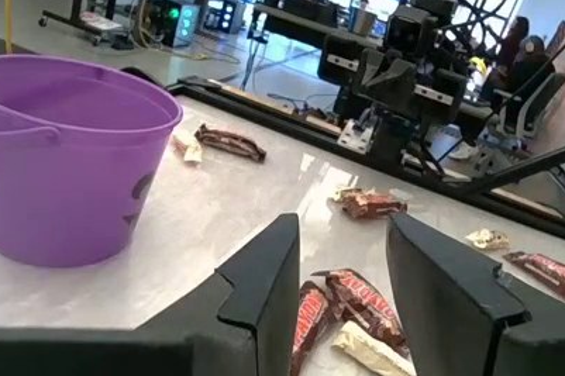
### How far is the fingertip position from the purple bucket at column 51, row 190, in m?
0.243

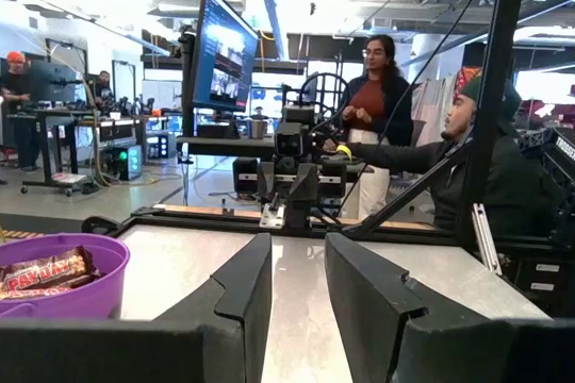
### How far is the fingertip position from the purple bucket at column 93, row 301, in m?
0.256

